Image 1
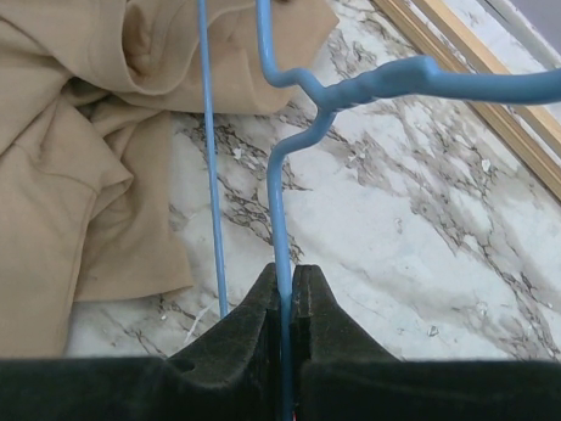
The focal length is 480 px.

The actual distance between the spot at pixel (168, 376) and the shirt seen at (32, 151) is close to 0.28 m.
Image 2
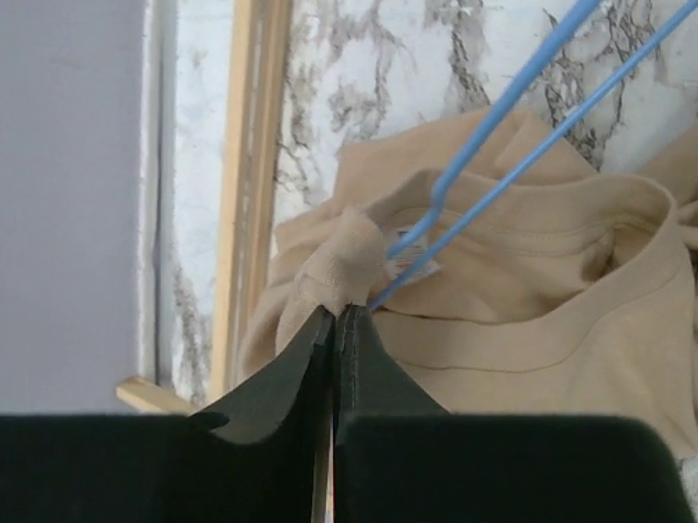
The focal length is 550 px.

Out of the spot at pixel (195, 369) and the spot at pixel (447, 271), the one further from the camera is the spot at pixel (195, 369).
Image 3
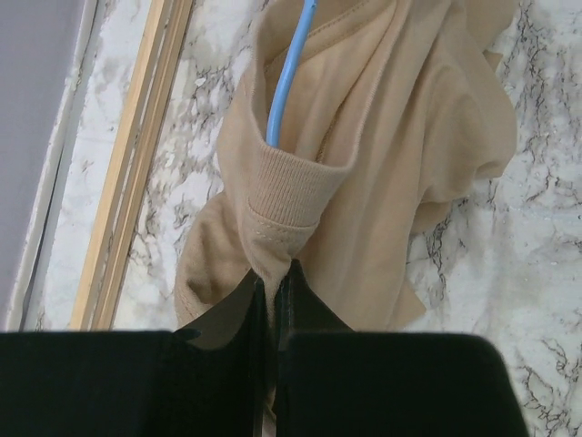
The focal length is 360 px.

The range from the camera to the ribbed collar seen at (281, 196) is 0.11 m.
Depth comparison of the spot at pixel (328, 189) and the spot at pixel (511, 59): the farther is the spot at pixel (511, 59).
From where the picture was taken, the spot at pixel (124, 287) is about 0.37 m away.
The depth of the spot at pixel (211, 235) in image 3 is 0.14 m.
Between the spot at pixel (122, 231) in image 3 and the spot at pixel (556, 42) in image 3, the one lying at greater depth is the spot at pixel (122, 231) in image 3.
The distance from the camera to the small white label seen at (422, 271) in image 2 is 0.24 m.
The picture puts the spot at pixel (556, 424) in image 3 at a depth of 0.26 m.
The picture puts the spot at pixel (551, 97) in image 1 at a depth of 0.07 m.
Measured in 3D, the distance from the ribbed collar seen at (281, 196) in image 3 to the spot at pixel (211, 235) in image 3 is 0.05 m.
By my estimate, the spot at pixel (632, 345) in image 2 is 0.22 m from the camera.
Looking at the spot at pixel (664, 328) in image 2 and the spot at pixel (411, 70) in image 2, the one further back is the spot at pixel (411, 70) in image 2.
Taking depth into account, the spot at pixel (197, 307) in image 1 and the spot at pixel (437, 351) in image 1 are 0.16 m apart.
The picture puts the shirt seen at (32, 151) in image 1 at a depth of 0.28 m.
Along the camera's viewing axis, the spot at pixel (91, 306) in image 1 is 0.29 m out.
